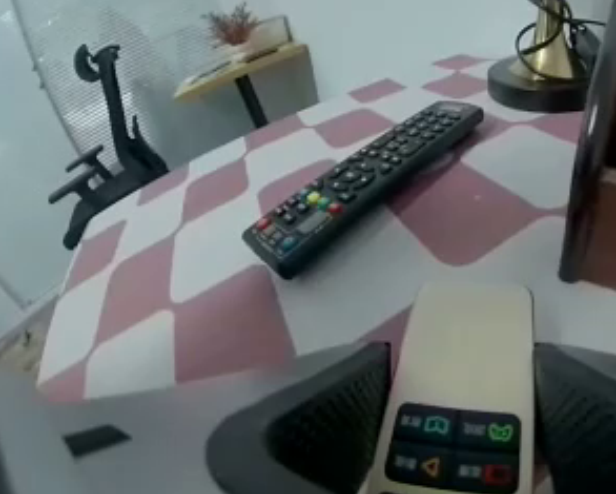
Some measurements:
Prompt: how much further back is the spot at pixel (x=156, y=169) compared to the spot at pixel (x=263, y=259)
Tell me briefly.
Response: That's about 58.7in.

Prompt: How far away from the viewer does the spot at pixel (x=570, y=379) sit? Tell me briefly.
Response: Depth: 2.6in.

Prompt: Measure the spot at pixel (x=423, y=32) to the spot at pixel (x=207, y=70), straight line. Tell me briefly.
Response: roughly 54.3in

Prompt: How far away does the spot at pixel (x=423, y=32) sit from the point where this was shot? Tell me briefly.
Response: I'd say 19.9in.

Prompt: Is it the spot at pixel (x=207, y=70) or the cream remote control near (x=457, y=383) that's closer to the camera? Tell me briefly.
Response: The cream remote control near (x=457, y=383) is closer.

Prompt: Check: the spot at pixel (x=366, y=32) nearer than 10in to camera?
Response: no

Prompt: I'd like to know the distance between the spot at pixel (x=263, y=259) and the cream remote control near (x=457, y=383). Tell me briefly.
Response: approx 4.4in

